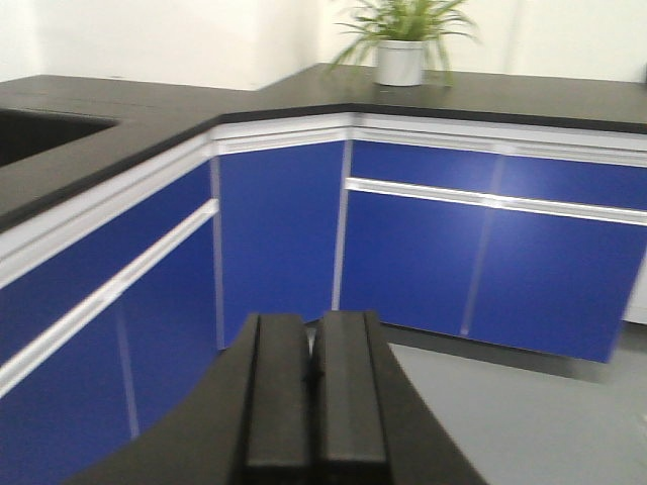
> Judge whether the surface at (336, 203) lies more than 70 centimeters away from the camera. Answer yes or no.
Yes
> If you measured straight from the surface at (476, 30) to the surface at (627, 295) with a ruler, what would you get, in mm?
~1025 millimeters
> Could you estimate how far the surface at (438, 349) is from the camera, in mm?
~1620 millimeters
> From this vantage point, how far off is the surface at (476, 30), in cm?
~179.9 centimeters
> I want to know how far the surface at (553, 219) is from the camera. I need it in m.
~1.304 meters
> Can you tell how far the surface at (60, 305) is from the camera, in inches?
~29.1 inches
